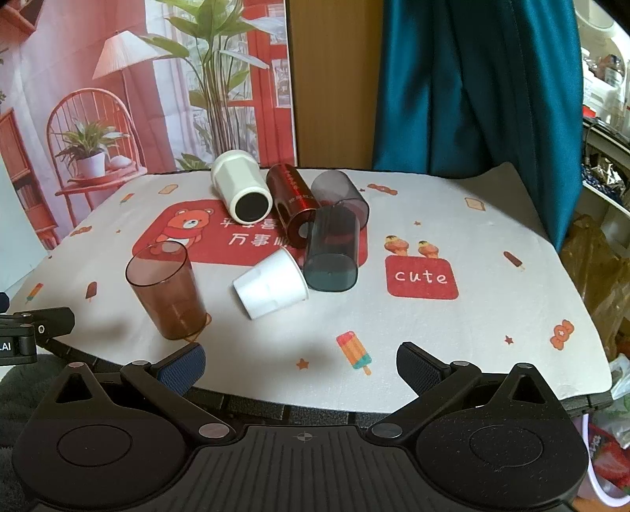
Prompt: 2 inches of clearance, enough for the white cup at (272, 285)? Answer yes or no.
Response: no

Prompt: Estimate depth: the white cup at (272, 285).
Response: I'd estimate 11.6 inches.

